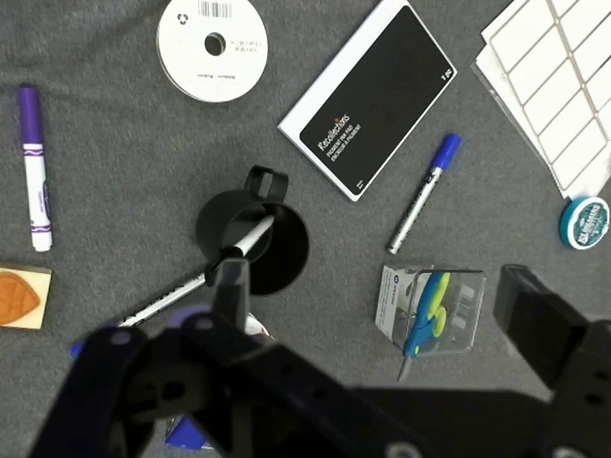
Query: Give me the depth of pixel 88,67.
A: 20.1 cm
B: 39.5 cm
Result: B
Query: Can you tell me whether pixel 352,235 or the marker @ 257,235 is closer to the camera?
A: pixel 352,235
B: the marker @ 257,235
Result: B
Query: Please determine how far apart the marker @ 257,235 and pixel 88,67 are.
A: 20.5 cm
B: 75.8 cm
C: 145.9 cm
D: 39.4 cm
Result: A
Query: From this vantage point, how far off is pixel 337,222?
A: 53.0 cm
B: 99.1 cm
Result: A
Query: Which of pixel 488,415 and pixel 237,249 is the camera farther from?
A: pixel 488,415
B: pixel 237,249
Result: B
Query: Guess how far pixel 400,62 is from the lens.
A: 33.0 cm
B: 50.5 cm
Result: B
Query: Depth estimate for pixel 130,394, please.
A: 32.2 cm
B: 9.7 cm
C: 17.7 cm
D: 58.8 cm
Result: B
